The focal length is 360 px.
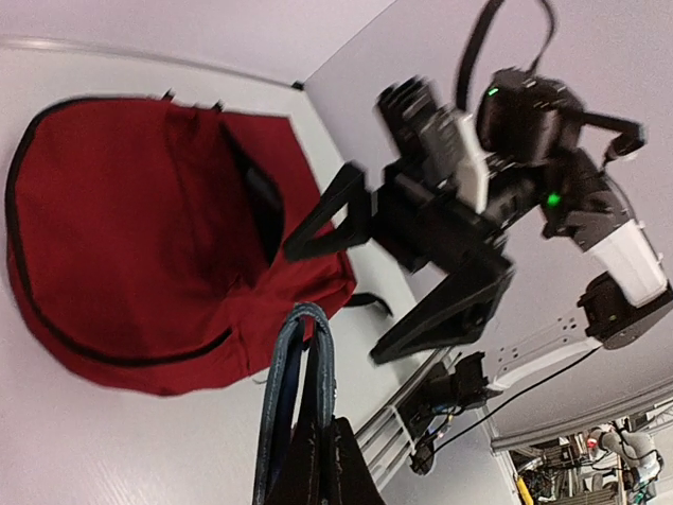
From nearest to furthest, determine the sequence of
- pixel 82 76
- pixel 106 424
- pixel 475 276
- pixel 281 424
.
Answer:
pixel 281 424, pixel 475 276, pixel 106 424, pixel 82 76

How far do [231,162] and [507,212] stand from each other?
0.918 feet

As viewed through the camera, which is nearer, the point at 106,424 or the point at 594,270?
the point at 106,424

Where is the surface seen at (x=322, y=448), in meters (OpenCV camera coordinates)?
(-0.003, 0.047, 0.078)

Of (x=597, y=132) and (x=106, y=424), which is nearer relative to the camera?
(x=106, y=424)

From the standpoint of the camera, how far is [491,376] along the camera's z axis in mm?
527

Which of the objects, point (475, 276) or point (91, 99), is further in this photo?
point (91, 99)

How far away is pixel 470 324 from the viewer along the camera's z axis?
0.20 metres

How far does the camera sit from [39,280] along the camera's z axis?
0.22 metres

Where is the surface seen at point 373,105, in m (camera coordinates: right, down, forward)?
(0.089, -0.348, 0.808)

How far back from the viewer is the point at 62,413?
0.24m

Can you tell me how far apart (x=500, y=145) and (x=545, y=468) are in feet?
9.53

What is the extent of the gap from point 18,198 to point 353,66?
0.80 metres

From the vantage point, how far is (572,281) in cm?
62.3

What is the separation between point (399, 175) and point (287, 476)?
210 millimetres

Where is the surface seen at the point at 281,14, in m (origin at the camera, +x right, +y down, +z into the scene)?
(-0.112, -0.493, 0.631)

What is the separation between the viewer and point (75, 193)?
26.9cm

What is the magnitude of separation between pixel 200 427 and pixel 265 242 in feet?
0.71

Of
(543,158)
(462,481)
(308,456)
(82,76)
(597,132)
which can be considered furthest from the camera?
(462,481)

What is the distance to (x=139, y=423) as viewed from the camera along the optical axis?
29.7 centimetres

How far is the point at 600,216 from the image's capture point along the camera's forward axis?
0.771 ft

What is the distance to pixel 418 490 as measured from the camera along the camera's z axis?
510mm

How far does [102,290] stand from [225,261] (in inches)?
4.89
